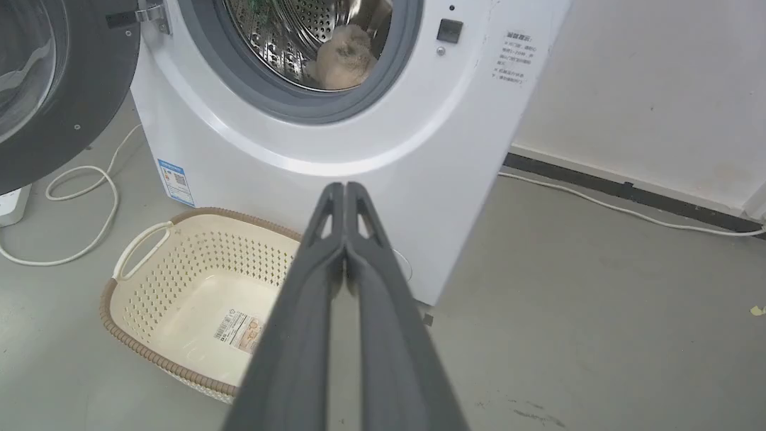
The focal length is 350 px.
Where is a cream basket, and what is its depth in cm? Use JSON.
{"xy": [185, 308], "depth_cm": 61.3}
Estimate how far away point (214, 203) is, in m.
0.710
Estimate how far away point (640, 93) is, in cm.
75.4
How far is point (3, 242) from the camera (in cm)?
70.3
